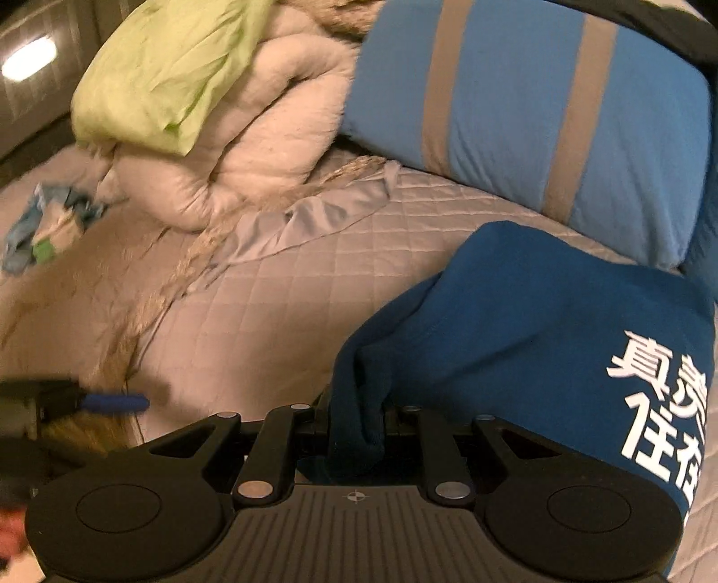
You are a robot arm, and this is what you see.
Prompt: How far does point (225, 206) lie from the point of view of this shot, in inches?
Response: It's about 19.0 in away.

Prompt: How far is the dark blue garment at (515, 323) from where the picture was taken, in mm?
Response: Looks like 201 mm.

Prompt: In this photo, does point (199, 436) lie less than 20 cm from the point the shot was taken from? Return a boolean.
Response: true

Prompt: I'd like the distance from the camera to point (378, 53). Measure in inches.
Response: Depth: 17.0 in.

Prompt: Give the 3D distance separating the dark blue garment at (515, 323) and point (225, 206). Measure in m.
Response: It comes to 0.452 m.

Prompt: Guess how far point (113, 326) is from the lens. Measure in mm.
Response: Close to 365 mm.

